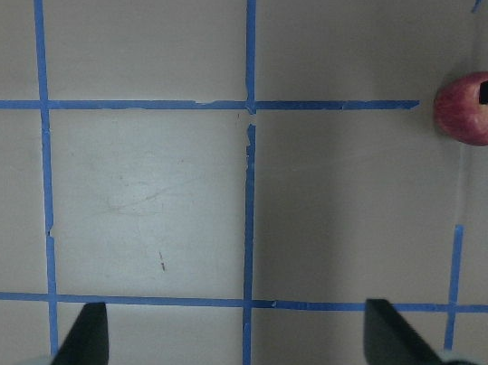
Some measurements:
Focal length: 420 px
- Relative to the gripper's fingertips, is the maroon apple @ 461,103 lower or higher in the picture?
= higher
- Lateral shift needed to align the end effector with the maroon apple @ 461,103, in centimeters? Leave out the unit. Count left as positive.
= -24.9
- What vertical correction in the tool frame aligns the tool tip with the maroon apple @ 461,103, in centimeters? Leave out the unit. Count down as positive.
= -8.5
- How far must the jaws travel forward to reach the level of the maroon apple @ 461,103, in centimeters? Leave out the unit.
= 26.9
